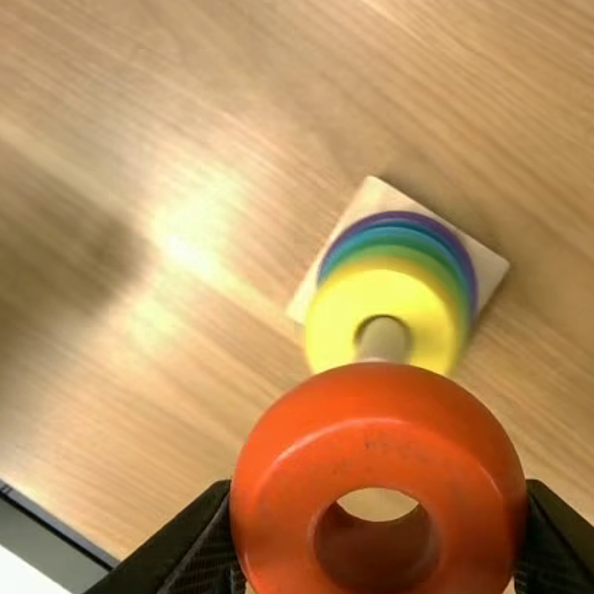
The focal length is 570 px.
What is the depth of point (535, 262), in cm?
29.9
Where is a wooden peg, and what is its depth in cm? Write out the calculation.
Position in the image: (381, 339)
Edges: (357, 338), (412, 340)
Apparent size = sqrt((412 - 357)**2 + (340 - 338)**2) = 55 px
Physical size ~ 1.6 cm
Distance from the camera = focal length * physical size / apparent size = 570 * 1.6 / 55 = 16.6 cm
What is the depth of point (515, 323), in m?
0.305
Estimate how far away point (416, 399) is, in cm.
8.3
